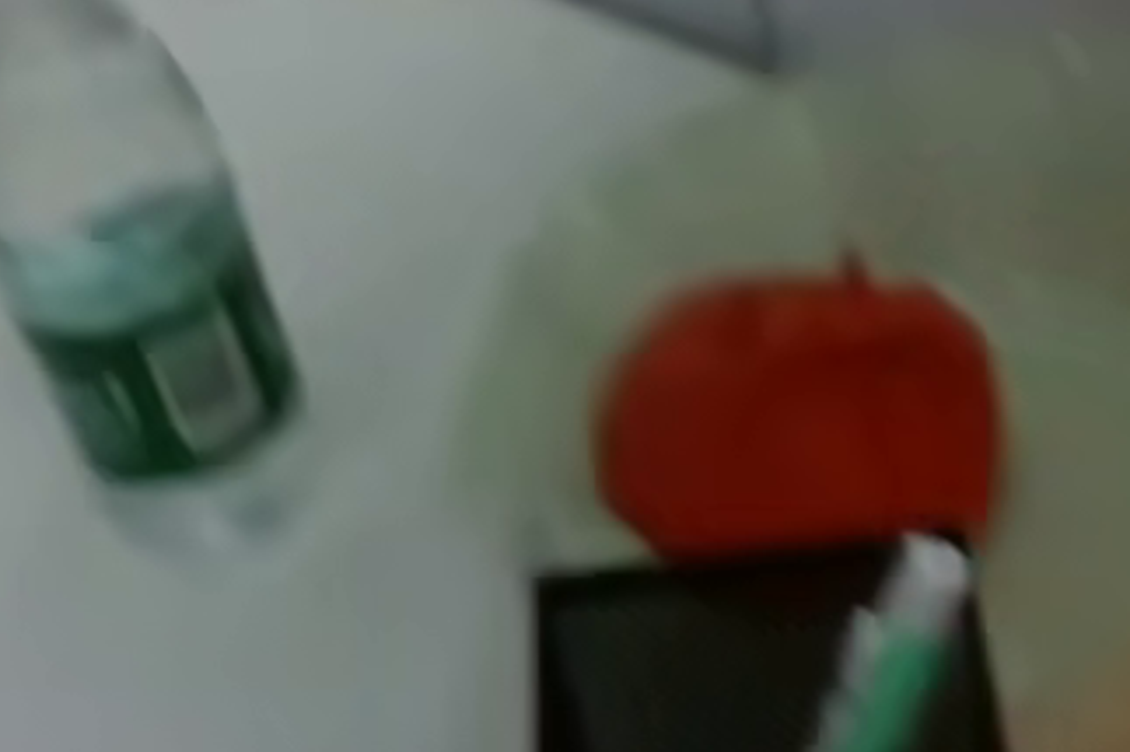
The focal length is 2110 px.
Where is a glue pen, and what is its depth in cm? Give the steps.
Position in the image: (897, 638)
Opposite edges: (825, 713), (911, 743)
Span in pixels = √((911 - 825)² + (743 - 713)²) = 91 px
Physical span ≈ 1.5 cm
Distance from the camera = focal length · physical span / span in pixels = 2110 · 1.5 / 91 = 34.8 cm
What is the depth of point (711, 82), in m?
0.647
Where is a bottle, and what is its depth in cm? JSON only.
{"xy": [103, 201], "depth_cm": 46.4}
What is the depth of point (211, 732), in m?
0.489
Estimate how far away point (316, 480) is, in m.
0.548
